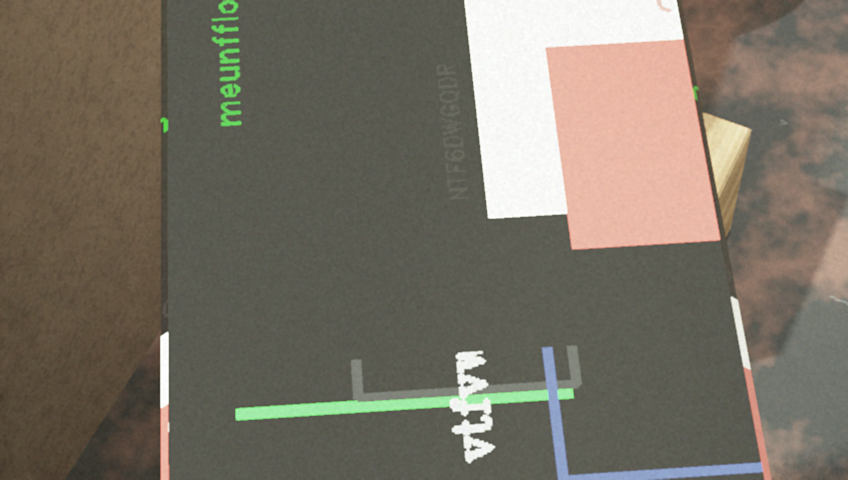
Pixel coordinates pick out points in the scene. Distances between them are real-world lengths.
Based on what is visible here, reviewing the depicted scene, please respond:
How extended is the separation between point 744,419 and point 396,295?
0.037 meters

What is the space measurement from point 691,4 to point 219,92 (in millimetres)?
327

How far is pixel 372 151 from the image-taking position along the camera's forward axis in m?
0.217

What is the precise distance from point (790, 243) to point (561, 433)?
302 millimetres

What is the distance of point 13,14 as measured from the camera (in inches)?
13.93

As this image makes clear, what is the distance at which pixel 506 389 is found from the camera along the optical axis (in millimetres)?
201

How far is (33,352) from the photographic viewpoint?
0.414 meters

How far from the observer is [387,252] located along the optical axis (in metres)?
0.210

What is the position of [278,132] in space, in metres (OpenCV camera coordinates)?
(-0.016, -0.012, 0.218)

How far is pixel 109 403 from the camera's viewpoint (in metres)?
0.464

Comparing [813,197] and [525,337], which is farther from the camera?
[813,197]

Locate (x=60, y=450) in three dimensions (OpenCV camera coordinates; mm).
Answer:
(-80, 46, 447)

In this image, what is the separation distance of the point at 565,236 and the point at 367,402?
28mm

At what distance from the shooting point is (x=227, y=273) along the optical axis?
0.684 feet

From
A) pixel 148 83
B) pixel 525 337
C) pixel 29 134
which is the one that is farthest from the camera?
pixel 148 83

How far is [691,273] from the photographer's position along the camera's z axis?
0.683 ft

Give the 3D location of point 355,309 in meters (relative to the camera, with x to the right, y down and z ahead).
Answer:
(-0.007, 0.007, 0.206)

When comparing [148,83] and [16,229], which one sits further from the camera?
[148,83]

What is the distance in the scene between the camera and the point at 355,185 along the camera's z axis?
0.704 feet

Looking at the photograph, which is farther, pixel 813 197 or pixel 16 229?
pixel 813 197

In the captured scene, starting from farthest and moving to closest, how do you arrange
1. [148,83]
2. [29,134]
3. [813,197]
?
1. [813,197]
2. [148,83]
3. [29,134]

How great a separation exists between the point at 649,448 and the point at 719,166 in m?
0.262

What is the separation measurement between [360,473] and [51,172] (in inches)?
8.24
